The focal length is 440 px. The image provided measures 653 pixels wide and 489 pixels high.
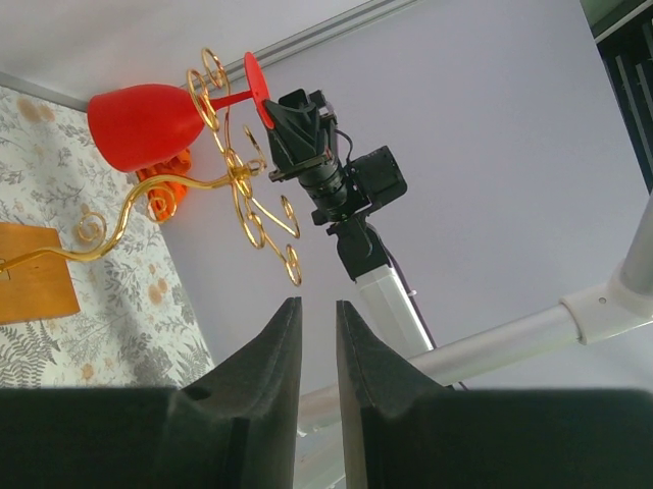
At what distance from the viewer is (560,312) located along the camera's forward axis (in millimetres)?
216

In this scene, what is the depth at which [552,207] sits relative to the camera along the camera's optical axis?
88.6 cm

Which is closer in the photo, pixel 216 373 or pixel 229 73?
pixel 216 373

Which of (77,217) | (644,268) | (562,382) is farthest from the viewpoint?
(562,382)

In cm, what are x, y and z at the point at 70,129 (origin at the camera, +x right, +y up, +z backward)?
(-43.7, 19.6, -74.6)

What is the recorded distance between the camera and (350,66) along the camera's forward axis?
922 mm

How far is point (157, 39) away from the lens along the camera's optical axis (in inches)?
28.66

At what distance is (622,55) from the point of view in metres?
2.553

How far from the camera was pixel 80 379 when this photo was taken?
0.571m

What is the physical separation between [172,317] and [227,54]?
53.5 cm

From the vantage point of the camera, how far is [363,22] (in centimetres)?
90.1

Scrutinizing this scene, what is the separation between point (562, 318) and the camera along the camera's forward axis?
0.702 ft

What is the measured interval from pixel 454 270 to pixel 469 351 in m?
0.732

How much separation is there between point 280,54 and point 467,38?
386mm

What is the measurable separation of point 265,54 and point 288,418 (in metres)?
0.943

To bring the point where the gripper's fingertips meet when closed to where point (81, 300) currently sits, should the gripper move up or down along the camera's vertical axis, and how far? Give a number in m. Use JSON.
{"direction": "down", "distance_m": 0.059}

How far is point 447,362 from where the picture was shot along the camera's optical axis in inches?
8.82

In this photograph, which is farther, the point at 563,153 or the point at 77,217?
the point at 563,153

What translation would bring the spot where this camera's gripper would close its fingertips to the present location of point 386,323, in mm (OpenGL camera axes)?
(82, -86, -441)

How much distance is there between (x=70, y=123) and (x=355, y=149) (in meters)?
0.533

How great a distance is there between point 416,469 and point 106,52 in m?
0.831

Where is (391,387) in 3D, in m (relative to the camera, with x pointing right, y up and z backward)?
(0.011, -0.025, -0.075)

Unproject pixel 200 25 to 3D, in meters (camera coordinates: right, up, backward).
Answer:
(-0.213, 0.370, -0.740)

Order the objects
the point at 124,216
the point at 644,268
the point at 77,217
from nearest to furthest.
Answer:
1. the point at 644,268
2. the point at 124,216
3. the point at 77,217

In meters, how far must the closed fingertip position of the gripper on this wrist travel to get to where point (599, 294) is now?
0.146

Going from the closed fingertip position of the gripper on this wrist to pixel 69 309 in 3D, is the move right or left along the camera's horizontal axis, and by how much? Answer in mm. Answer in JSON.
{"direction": "left", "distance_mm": 335}
